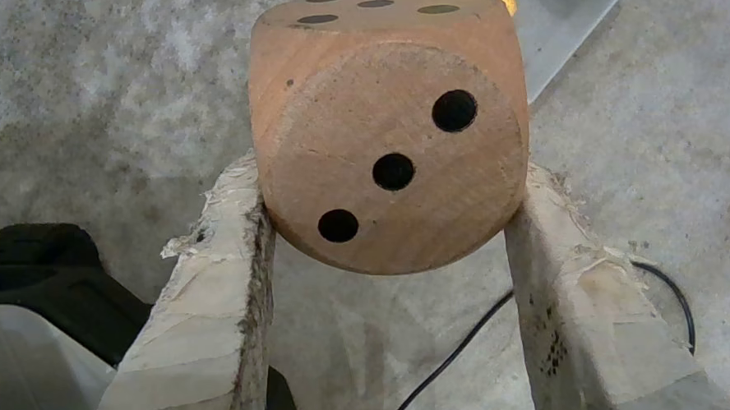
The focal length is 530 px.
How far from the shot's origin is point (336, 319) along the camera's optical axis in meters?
0.578

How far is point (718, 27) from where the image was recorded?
515mm

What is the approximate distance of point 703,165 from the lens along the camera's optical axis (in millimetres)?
540

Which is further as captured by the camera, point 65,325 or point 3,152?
point 3,152

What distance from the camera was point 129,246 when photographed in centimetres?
56.8

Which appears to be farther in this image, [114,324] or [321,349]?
[321,349]

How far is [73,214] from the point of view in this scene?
563mm

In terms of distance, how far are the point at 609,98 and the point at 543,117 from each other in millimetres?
66

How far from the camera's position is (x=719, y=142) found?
53.5cm

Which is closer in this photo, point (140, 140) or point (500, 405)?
point (140, 140)

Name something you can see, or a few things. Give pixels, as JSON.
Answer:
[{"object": "pinkish-tan die", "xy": [390, 126]}]

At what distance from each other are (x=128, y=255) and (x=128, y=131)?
13.5cm

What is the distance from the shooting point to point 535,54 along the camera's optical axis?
1.711 feet

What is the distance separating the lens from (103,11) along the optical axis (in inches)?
20.53

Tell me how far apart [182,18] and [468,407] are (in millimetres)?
514

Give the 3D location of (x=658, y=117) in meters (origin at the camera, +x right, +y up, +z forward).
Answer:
(0.289, 0.087, 0.531)

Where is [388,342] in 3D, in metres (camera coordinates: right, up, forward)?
(0.025, -0.150, 0.581)

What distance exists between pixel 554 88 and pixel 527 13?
0.077m
